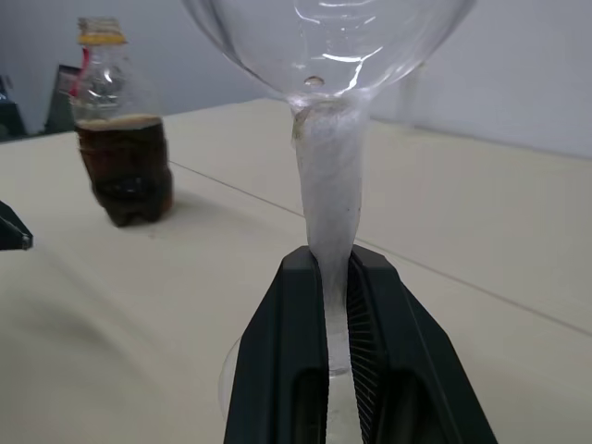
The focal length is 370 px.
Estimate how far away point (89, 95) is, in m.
0.264
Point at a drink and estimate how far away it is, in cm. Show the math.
Pixel: (124, 152)
Opposite edges: (118, 119), (133, 218)
Apparent size = √((133 - 118)² + (218 - 119)²) = 100 px
Actual size ≈ 8.0 cm
Distance from the camera = focal length × actual size / apparent size = 370 × 8.0 / 100 = 29.6 cm
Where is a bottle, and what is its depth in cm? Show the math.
Pixel: (116, 113)
Opposite edges: (97, 18), (137, 215)
Apparent size = √((137 - 97)² + (215 - 18)²) = 201 px
Actual size ≈ 14.8 cm
Distance from the camera = focal length × actual size / apparent size = 370 × 14.8 / 201 = 27.2 cm
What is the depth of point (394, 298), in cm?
7.0
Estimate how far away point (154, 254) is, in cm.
27.8
